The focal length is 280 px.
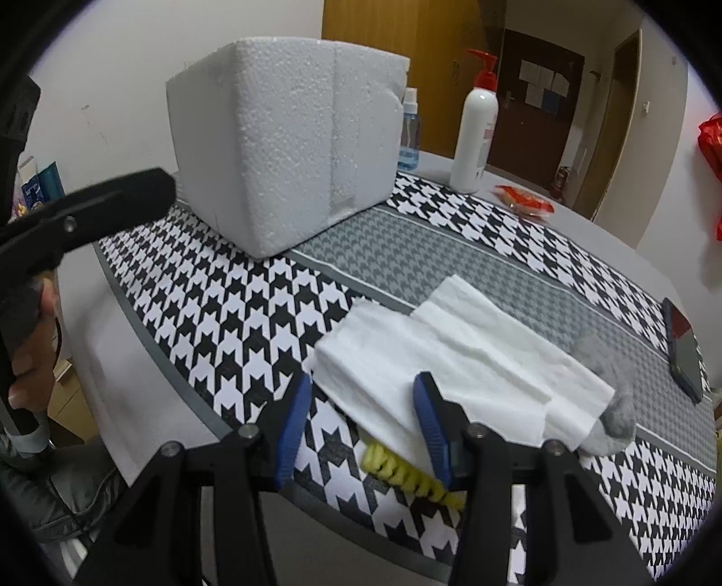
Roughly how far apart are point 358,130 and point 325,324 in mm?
157

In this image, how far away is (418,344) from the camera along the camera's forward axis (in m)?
0.128

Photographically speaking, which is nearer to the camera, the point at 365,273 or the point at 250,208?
the point at 250,208

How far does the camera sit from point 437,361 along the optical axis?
0.400 ft

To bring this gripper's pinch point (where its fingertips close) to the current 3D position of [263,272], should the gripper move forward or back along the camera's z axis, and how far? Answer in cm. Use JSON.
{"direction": "forward", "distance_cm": 6.6}

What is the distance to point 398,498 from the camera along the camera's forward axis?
0.325 ft

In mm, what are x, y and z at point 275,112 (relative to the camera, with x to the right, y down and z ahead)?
(-52, -117, 130)

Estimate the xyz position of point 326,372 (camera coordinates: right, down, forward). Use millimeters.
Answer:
(-17, 32, 132)

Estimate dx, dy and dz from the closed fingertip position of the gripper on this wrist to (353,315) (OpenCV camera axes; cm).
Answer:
(-0.5, -3.2, 1.7)

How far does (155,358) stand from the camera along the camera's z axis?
5.32 inches

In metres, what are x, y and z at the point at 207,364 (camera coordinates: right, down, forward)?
(-0.088, 0.033, 0.138)

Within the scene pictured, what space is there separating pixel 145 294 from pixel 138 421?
0.111m

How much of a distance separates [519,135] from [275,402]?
3.915m

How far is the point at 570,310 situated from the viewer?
18.5cm

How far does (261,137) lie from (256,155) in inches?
0.45

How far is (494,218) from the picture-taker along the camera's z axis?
285mm

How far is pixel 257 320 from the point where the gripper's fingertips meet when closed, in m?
0.079

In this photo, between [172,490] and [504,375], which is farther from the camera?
[504,375]

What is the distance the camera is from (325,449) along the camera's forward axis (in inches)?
4.49

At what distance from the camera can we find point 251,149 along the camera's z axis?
0.136 metres

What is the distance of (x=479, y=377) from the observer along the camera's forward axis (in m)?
0.114

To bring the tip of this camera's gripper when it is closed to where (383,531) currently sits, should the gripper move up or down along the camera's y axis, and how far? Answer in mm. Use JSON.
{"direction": "down", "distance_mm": 58}

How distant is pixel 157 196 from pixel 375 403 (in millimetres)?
117

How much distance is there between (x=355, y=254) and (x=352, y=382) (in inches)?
4.72

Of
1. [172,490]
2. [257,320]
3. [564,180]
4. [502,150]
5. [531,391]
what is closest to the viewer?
[172,490]

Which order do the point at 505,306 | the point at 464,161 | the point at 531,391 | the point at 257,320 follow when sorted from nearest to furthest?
the point at 531,391
the point at 257,320
the point at 505,306
the point at 464,161
